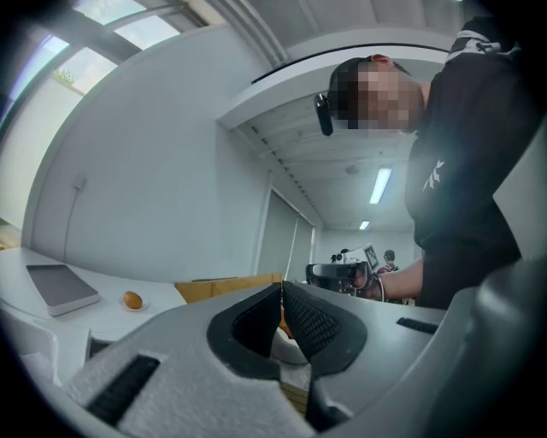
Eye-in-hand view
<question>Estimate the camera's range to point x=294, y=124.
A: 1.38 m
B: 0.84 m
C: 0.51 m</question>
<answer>A</answer>
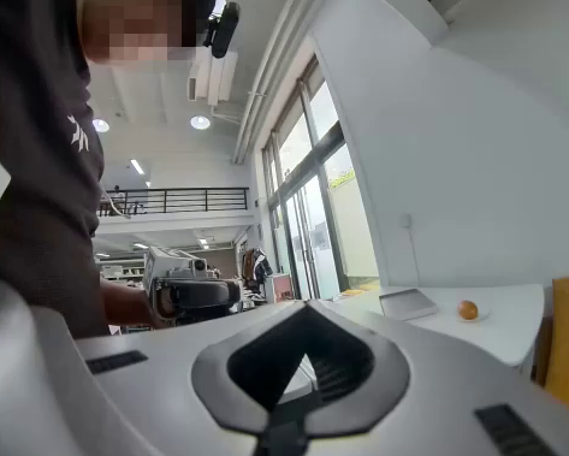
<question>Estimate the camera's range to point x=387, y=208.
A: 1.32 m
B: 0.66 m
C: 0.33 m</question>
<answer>A</answer>
